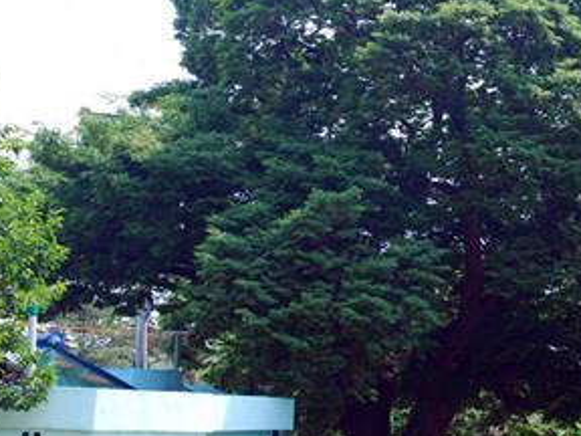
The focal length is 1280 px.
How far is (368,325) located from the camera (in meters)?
19.9

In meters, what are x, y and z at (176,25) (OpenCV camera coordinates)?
(-2.39, -4.06, 27.10)

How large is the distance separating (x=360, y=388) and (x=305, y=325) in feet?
6.05

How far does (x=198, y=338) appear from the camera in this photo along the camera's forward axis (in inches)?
867

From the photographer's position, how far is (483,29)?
20365 millimetres

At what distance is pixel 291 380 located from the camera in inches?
802

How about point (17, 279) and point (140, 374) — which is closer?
point (17, 279)

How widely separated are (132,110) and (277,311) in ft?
27.0

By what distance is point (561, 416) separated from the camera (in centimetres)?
2661

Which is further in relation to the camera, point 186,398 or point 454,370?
point 454,370

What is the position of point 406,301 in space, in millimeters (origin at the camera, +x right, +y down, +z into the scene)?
(1815, 1312, 19997)

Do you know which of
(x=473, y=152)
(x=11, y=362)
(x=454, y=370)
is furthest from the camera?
(x=454, y=370)

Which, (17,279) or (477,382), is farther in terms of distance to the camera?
(477,382)

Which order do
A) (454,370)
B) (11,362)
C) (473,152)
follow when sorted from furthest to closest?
(454,370) → (473,152) → (11,362)

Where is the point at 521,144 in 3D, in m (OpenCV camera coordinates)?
(3.68, -1.17, 20.15)

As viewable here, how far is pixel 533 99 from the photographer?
20.2m

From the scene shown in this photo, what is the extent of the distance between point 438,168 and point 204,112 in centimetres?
508

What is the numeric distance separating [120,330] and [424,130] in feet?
66.8

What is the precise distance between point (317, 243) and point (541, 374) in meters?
7.14

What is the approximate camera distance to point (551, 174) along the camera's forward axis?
2034cm

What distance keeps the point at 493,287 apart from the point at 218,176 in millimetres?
5195

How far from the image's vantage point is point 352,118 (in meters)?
22.1

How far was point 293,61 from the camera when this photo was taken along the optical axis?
23420 millimetres
